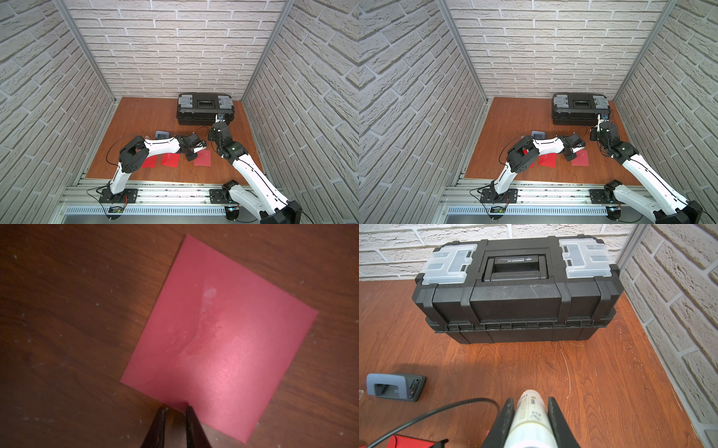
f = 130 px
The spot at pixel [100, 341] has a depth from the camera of 0.094 meters.
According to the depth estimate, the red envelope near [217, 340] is 0.096 meters from the camera.
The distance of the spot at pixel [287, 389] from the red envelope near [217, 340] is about 0.068 meters.
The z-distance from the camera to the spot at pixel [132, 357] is 0.094 meters.
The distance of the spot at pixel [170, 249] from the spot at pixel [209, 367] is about 0.087 meters.
